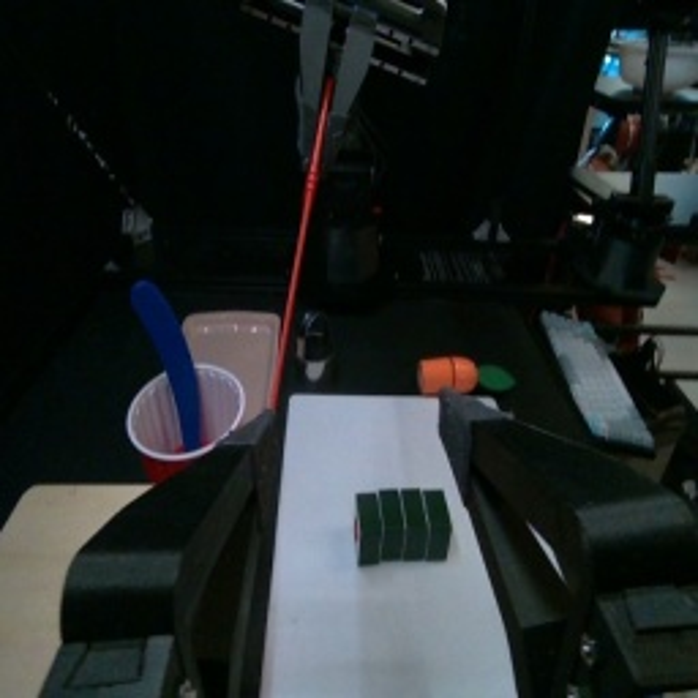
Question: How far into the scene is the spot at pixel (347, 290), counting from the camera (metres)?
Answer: Depth: 0.586 m.

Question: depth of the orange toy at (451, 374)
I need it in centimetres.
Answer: Estimated at 48.6 cm.

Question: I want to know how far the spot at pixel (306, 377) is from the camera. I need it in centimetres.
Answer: 50.1 cm, roughly.

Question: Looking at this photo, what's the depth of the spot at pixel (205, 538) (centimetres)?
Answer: About 8.3 cm.

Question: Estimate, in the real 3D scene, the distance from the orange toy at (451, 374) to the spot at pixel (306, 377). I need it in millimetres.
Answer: Roughly 169 mm in a straight line.

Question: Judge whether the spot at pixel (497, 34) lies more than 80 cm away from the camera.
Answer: no

